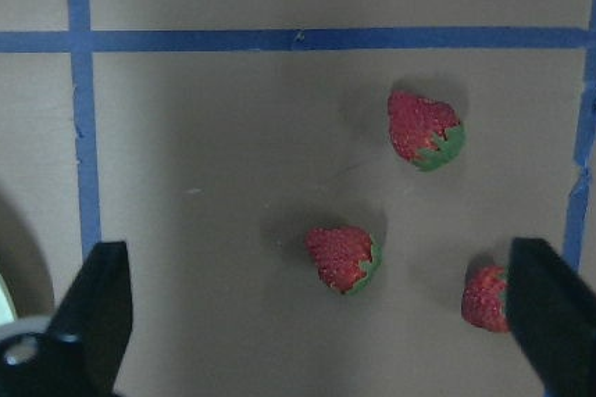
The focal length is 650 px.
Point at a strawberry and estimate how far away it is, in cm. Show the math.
Location: (424, 127)
Edges: (390, 124), (462, 144)
Span in the image = √((462 - 390)² + (144 - 124)²) = 75 px
Actual span ≈ 3.2 cm
Depth = focal length · actual span / span in the image = 650 · 3.2 / 75 = 27.7 cm
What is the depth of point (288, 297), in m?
0.329
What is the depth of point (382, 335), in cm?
33.5
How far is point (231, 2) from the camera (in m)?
0.293
